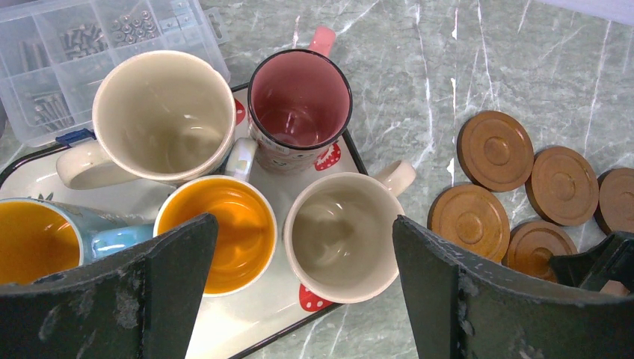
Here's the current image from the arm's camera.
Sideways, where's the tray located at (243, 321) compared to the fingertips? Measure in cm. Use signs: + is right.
-7.0

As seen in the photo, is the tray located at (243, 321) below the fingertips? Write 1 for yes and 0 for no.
1

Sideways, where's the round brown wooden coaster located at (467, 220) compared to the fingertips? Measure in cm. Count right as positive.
19.4

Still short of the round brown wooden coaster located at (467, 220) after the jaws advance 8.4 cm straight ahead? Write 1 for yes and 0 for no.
1

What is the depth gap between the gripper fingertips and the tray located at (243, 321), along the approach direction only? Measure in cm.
1.7

